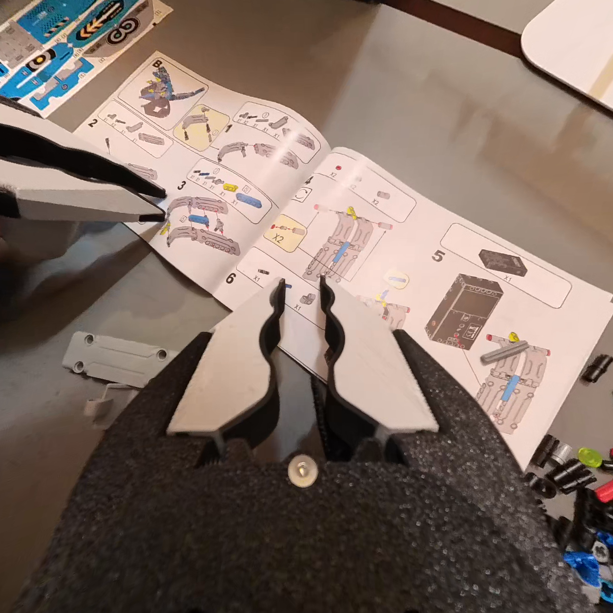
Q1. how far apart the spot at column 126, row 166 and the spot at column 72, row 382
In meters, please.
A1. ~0.135 m

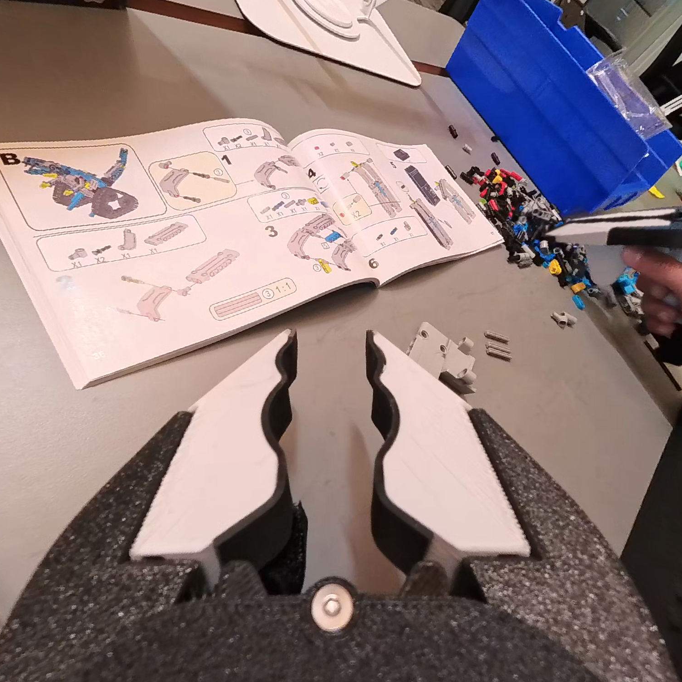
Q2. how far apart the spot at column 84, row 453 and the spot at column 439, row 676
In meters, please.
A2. ~0.142 m

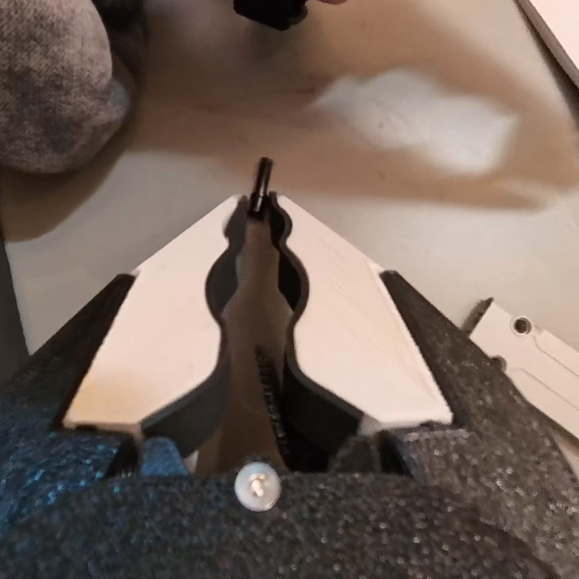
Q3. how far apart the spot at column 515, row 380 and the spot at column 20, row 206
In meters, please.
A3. ~0.198 m

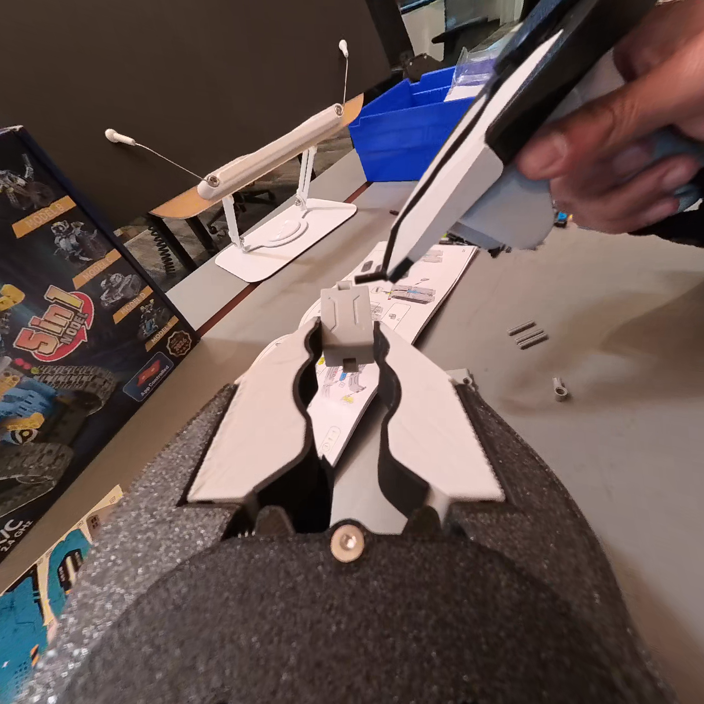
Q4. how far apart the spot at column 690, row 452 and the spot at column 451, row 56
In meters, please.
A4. ~1.861 m

